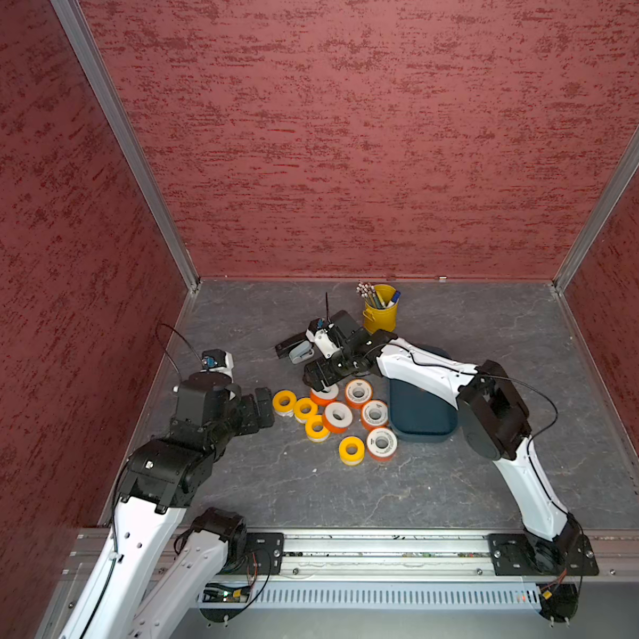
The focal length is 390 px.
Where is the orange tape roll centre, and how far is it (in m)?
(337, 416), 0.921 m
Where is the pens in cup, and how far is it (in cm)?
(366, 290), 97.8 cm
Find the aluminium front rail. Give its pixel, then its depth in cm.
(306, 555), 76.6 cm
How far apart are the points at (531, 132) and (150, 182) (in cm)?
93.9
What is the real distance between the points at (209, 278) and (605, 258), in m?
1.18
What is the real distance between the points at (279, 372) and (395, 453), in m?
0.37
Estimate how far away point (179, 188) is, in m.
1.02
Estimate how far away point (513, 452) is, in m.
0.59
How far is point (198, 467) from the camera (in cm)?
47.6
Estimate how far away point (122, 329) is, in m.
0.91
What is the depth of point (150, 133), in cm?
90.6
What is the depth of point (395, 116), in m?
0.87
